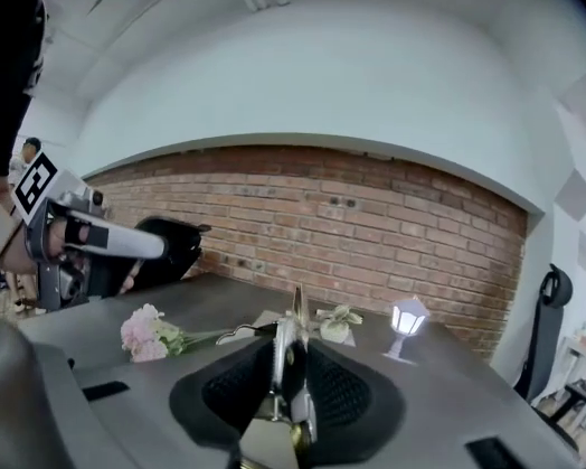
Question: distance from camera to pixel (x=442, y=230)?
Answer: Around 0.611 meters.

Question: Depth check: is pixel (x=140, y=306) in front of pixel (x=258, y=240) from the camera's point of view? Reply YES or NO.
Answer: YES.

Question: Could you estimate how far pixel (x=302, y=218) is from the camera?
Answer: Around 0.754 meters.

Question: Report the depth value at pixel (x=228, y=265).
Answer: Around 0.825 meters.

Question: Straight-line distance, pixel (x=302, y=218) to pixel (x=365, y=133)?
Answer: Around 0.429 meters.

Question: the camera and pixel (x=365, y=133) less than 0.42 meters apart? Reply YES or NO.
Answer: NO.

